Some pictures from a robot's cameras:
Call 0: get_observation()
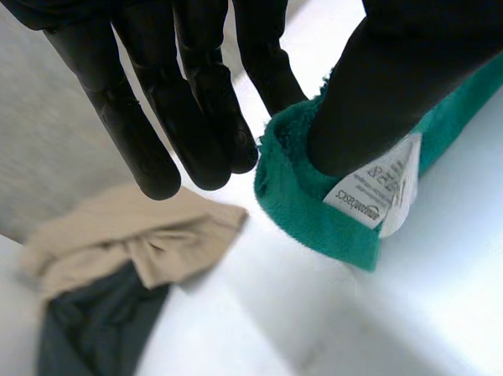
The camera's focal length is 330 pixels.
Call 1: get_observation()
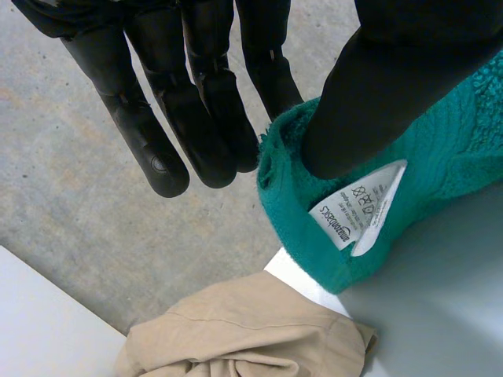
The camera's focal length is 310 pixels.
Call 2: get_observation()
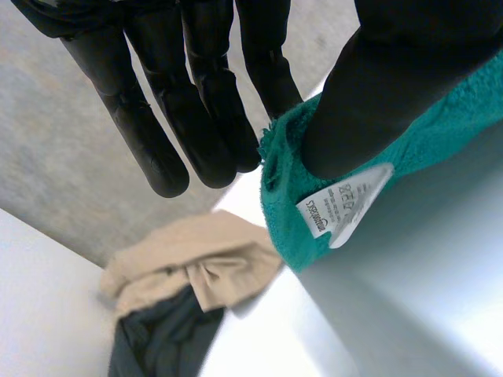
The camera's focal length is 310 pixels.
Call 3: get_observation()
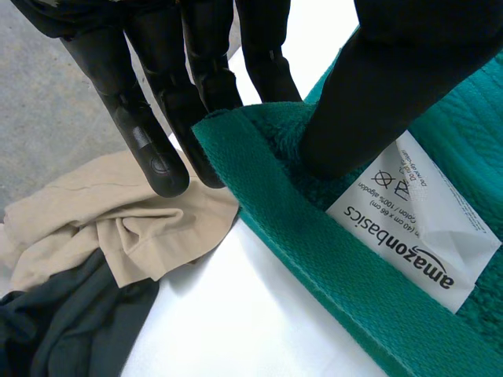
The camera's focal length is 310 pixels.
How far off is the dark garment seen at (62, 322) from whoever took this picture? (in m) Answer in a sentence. Relative to the camera, the dark garment seen at (62, 322) sits at a depth of 0.272 m.
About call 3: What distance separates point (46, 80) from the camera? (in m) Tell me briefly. Point (46, 80) lies at roughly 0.508 m from the camera.
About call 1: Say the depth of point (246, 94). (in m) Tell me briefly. The camera sees point (246, 94) at a depth of 0.621 m.
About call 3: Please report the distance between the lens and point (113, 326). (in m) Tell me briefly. Point (113, 326) appears at a camera distance of 0.290 m.
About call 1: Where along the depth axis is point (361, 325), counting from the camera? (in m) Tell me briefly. In camera coordinates, point (361, 325) has a depth of 0.255 m.
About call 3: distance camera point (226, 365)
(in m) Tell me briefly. Point (226, 365) appears at a camera distance of 0.204 m.
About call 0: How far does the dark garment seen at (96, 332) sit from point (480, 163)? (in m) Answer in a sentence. The distance of point (480, 163) from the dark garment seen at (96, 332) is about 0.435 m.
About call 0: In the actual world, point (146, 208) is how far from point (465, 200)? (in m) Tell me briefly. Going straight from point (146, 208) to point (465, 200) covers 0.358 m.
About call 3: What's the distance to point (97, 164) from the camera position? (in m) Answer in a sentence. As far as I can tell, point (97, 164) is 0.358 m from the camera.
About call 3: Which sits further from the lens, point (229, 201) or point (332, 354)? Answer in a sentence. Between point (332, 354) and point (229, 201), the more distant from the lens is point (229, 201).
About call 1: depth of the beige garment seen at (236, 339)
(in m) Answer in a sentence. In camera coordinates, the beige garment seen at (236, 339) has a depth of 0.287 m.
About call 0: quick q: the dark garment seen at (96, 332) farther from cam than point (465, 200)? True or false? true
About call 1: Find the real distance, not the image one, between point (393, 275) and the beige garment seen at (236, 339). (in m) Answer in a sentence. In the real scene, point (393, 275) and the beige garment seen at (236, 339) are separated by 0.164 m, point to point.
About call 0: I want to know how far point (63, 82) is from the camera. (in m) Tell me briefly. Along the camera's viewing axis, point (63, 82) is 0.610 m out.
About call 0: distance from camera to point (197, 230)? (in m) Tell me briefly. The scene depth at point (197, 230) is 0.422 m.
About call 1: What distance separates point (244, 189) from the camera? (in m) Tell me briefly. Point (244, 189) is at a depth of 0.630 m.
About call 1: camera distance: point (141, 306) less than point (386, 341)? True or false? false
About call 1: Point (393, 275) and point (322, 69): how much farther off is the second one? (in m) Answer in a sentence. The distance from the camera to point (322, 69) exceeds that to point (393, 275) by 0.339 m.
